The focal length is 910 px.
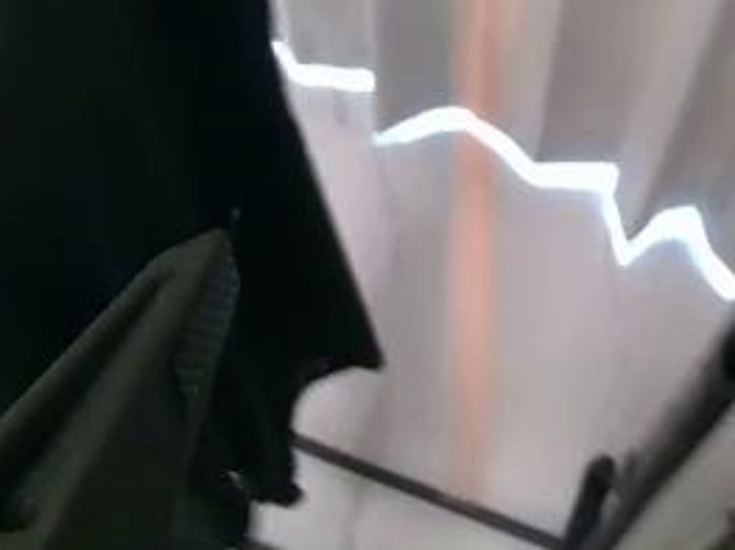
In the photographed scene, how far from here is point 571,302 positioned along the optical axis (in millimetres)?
1277

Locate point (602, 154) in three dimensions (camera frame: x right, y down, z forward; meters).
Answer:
(0.365, -0.187, 1.373)

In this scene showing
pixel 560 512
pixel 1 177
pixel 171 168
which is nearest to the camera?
pixel 1 177

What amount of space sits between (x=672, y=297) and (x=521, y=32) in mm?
447

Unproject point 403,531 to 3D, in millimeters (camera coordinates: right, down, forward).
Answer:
(49, 319, 1137)

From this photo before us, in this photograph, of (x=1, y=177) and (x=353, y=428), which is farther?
(x=353, y=428)

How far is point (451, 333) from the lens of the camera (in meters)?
1.264

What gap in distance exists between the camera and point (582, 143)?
138.3 cm

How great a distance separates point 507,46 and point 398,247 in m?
0.345

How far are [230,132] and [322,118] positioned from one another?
0.905 m

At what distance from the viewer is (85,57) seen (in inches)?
17.27

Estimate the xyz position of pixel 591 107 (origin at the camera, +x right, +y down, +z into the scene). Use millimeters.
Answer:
(342, -257, 1354)

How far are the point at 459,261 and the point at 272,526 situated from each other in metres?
0.448

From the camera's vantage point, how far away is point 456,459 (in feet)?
3.863

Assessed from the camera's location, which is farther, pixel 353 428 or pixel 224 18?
pixel 353 428

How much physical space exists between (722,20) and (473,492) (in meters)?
0.668

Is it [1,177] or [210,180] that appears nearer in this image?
[1,177]

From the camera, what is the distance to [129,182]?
1.589ft

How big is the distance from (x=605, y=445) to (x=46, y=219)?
891 mm

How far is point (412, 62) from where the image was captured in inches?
55.85

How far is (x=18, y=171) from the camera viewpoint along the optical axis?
0.444 m

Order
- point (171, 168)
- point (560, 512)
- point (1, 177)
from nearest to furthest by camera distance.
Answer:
point (1, 177)
point (171, 168)
point (560, 512)

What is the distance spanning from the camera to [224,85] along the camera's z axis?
530 mm
